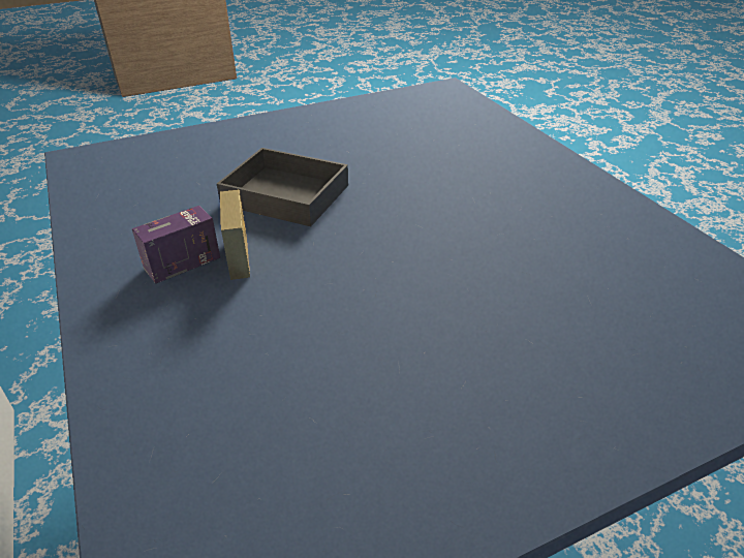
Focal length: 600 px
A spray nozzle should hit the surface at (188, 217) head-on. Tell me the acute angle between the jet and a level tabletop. 90°
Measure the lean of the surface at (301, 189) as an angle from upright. 90°
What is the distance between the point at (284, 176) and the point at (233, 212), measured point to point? 26.1cm
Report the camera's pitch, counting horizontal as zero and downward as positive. 38°
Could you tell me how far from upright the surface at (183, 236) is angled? 1°
